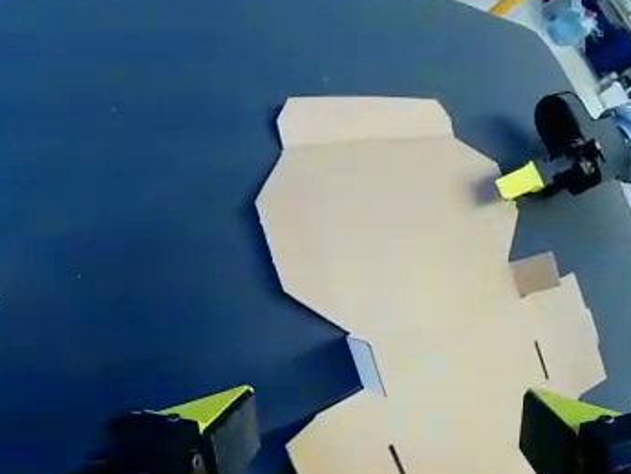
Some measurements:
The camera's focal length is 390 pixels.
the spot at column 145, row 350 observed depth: 200 millimeters
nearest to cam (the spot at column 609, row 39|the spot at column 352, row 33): the spot at column 352, row 33
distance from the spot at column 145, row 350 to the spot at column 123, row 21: 255 millimeters
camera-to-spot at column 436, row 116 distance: 361 millimeters
